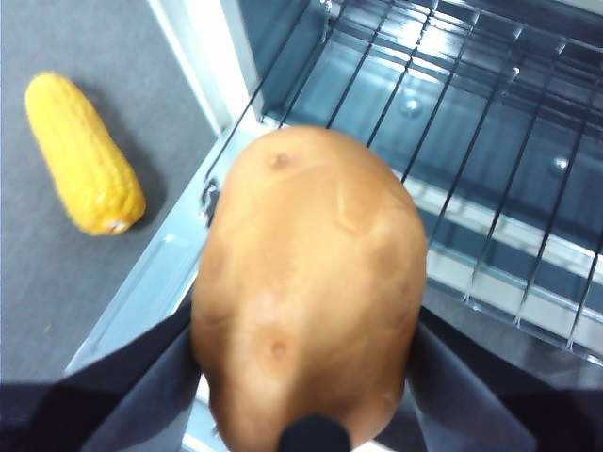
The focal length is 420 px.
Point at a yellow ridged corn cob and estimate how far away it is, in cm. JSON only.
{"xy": [97, 185], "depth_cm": 26.6}
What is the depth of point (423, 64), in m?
0.28
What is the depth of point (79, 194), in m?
0.27
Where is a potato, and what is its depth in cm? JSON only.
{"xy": [308, 286], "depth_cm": 8.2}
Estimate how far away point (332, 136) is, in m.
0.10
